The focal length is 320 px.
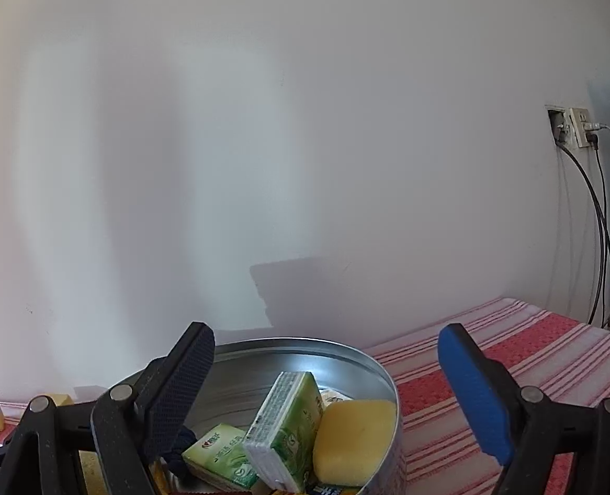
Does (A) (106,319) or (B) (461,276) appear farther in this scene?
(B) (461,276)

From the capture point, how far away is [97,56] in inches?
12.88

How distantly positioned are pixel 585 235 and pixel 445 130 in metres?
0.537

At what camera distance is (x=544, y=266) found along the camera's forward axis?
566 mm

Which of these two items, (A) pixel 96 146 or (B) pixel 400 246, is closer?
(A) pixel 96 146

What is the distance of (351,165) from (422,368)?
293 mm

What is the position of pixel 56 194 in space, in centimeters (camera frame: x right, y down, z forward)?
(-34.0, -7.0, 34.2)

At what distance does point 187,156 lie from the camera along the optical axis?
15.05 inches

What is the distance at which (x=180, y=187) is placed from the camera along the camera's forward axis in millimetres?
386

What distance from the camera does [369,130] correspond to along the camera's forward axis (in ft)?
1.425

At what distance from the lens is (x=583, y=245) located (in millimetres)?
606

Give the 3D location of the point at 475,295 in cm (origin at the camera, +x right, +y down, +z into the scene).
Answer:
(30.3, 8.6, 51.8)

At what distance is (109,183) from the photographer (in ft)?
1.188

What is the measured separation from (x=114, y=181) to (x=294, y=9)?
349 mm

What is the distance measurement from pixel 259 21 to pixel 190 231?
30.9 cm

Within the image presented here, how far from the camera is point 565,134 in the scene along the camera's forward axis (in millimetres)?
557

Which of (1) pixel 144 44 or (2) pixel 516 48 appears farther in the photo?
(2) pixel 516 48

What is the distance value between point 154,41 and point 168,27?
0.027 m

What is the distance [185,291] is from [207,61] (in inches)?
12.07

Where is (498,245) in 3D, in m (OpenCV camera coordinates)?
(0.352, -0.002, 0.519)

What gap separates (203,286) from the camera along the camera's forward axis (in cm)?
40.7

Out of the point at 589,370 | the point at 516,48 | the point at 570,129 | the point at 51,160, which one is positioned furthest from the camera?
the point at 570,129

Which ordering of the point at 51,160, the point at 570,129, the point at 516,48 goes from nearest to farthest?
1. the point at 51,160
2. the point at 516,48
3. the point at 570,129
